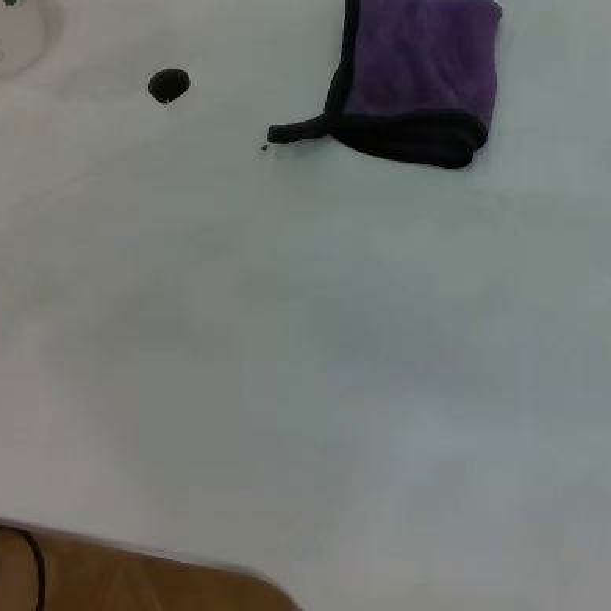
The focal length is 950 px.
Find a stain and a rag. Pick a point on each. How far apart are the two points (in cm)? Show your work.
Stain: pixel (171, 86), depth ~ 60.8 cm
Rag: pixel (413, 75), depth ~ 58.0 cm
Difference in the image plane ~ 15.5 cm
Depth difference = 60.8 - 58.0 = 2.8 cm
Distance = sqrt(difference in the image plane**2 + depth difference**2) = sqrt(15.5**2 + 2.8**2) = 15.8 cm
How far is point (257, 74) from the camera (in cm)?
61.1
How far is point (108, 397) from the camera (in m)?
0.502
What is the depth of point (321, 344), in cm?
51.3
